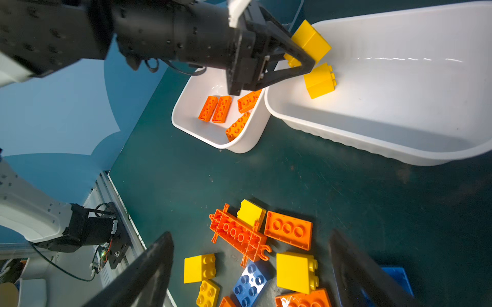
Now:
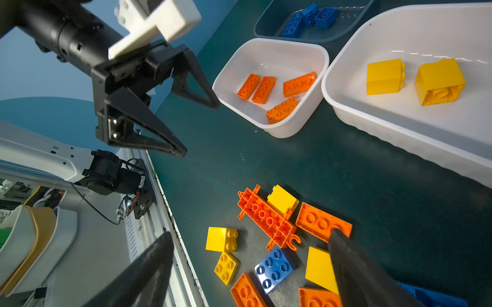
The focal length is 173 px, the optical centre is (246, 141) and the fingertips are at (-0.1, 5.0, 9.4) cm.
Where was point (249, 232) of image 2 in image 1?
[226, 253]
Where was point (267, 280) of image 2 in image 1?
[246, 298]
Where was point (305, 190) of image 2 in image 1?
[270, 199]
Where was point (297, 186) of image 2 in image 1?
[263, 196]
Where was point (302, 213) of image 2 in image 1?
[269, 221]
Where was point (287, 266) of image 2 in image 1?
[261, 278]
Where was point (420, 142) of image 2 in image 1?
[347, 138]
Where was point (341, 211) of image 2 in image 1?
[302, 211]
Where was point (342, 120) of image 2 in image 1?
[290, 126]
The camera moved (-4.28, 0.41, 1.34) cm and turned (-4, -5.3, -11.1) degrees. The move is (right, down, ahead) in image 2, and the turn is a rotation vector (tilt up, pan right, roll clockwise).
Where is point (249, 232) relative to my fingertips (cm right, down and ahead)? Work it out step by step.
Match in image 1: (226, 253)
Lens distortion: small
With the camera's turn undone = (226, 253) rotated by (4, 5.3, 11.1) degrees = (224, 231)
Parallax in x = 224 - 249 = -25 px
Pixels from centre = 224 - 246 = -22 px
Depth = (focal length * move right - pixels from centre * move ahead) / parallax = (173 * (-4.28) - (-22) * 1.34) / (-25) = (-740.44 - (-29.48)) / (-25) = -710.96 / (-25) = 28.4 cm
Right of the camera ~ 0.4 cm
Down from the camera ~ 14.0 cm
From the fingertips = (right, down, depth) - fingertips = (0.4, 14.0, 28.4) - (-0.1, 5.0, 9.4) = (0.5, 9.0, 19.0) cm
Between the fingers? no
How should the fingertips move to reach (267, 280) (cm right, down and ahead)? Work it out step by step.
Match in image 1: (246, 298)
Lens distortion: small
With the camera's turn undone = (246, 298) rotated by (4, 5.3, 11.1) degrees = (234, 276)
Parallax in x = 234 - 267 = -33 px
Pixels from centre = 234 - 246 = -12 px
Depth = (focal length * move right - pixels from centre * move ahead) / parallax = (173 * (-4.28) - (-12) * 1.34) / (-33) = (-740.44 - (-16.08)) / (-33) = -724.36 / (-33) = 22.0 cm
Right of the camera ~ 2.6 cm
Down from the camera ~ 16.6 cm
From the fingertips = (right, down, depth) - fingertips = (2.6, 16.6, 22.0) - (-0.1, 5.0, 9.4) = (2.7, 11.6, 12.6) cm
Between the fingers? no
